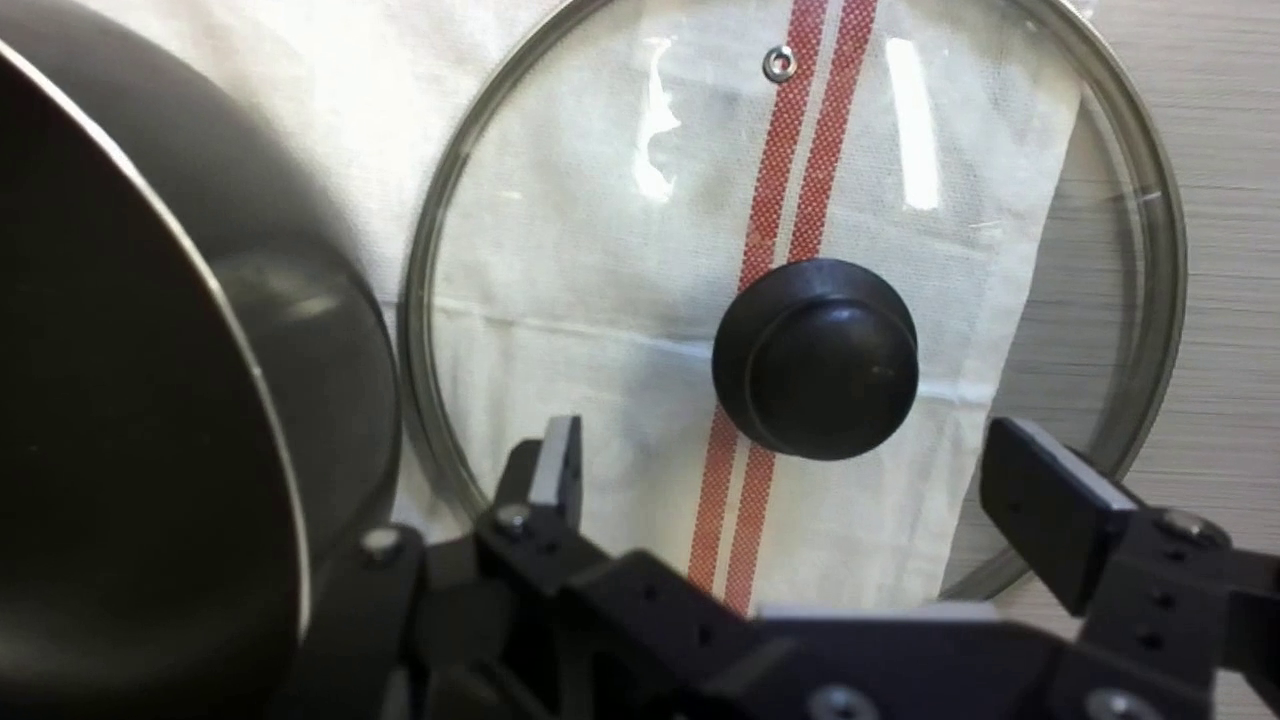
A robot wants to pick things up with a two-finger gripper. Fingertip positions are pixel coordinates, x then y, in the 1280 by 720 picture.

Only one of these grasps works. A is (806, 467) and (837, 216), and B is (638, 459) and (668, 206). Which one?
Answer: A

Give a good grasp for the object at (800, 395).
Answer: [[708, 440], [911, 252]]

